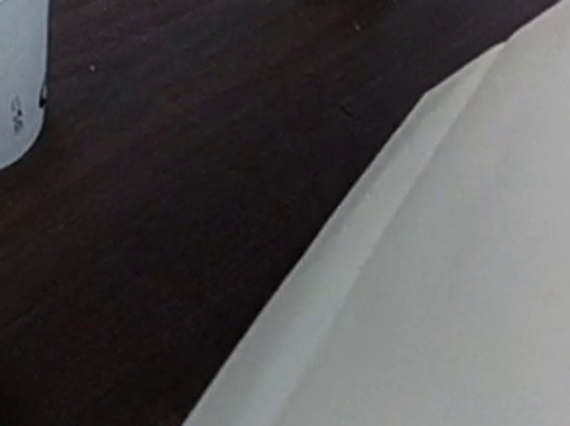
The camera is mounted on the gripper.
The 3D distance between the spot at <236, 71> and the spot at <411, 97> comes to 9.5 cm.
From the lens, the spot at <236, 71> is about 33.8 cm away.
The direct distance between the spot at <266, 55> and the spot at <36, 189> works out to 13.7 cm.
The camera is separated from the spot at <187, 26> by 34.7 cm.
